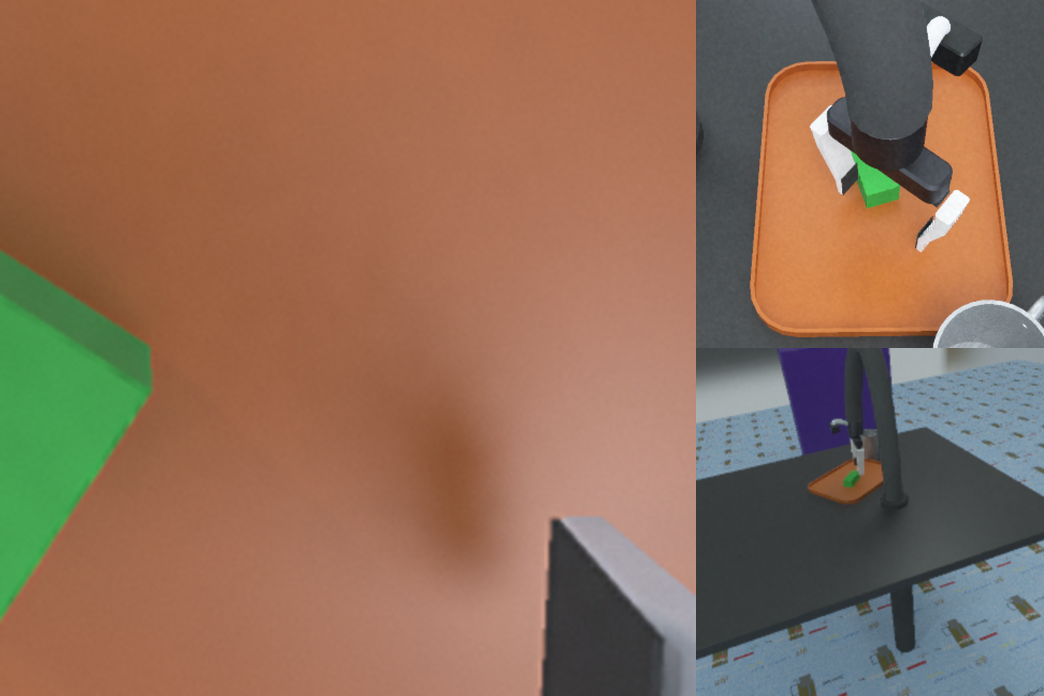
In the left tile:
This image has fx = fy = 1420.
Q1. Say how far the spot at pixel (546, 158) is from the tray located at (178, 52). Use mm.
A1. 49 mm

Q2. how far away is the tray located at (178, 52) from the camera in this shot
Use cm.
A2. 17.6 cm

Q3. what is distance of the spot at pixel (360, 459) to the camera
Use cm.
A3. 19.0 cm

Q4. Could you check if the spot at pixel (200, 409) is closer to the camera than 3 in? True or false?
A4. False

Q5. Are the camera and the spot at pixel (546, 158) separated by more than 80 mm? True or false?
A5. True

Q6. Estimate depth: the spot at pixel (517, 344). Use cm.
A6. 19.0 cm

